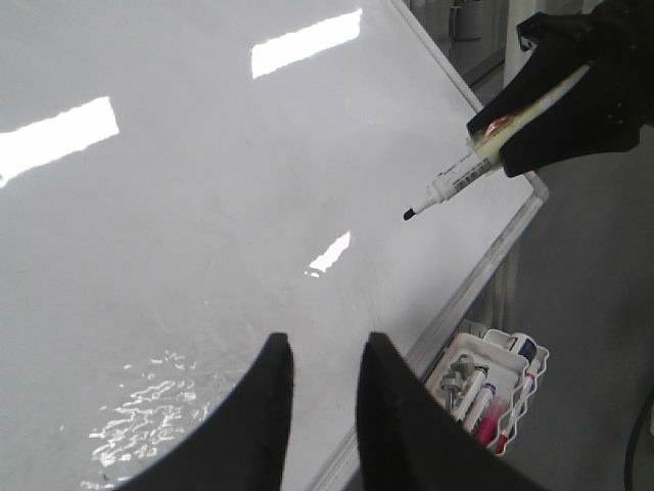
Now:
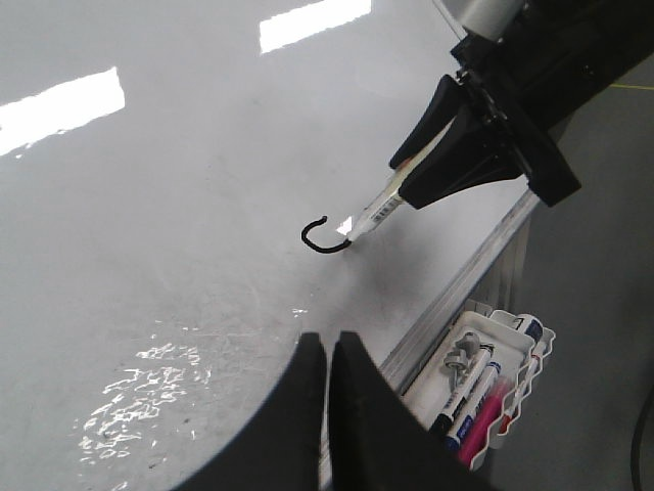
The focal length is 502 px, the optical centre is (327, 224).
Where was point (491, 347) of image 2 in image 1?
[485, 368]
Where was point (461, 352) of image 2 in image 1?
[456, 374]
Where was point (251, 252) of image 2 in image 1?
[246, 288]
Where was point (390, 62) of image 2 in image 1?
[380, 94]
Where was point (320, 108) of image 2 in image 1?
[312, 143]
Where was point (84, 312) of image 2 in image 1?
[83, 356]
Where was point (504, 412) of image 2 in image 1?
[500, 433]
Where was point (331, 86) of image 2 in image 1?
[322, 120]
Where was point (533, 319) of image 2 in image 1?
[527, 338]
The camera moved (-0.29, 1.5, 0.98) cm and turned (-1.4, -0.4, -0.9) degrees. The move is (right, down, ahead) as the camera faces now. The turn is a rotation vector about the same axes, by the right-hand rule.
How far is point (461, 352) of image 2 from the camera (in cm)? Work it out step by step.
Same point in image 1: (456, 374)
Lens distortion: small
Without the rotation = (456, 374) rotated by (1.4, 0.4, 0.9) degrees = (457, 363)
Disparity in y = 363 − 352 = 11 px
Pixels from centre = 363 − 224 = 139 px
Depth = (focal length × move down − pixels from centre × move ahead) ÷ disparity = (502 × 1.5 − 139 × 0.98) ÷ 11 = (753 − 136.22) ÷ 11 = 616.78 ÷ 11 = 56.1 cm
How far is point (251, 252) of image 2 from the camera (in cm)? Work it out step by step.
Same point in image 1: (246, 288)
Lens distortion: small
Without the rotation = (246, 288) rotated by (1.4, 0.4, 0.9) degrees = (249, 274)
Disparity in y = 274 − 252 = 22 px
Pixels from centre = 274 − 224 = 50 px
Depth = (focal length × move down − pixels from centre × move ahead) ÷ disparity = (502 × 1.5 − 50 × 0.98) ÷ 22 = (753 − 49) ÷ 22 = 704 ÷ 22 = 32.0 cm
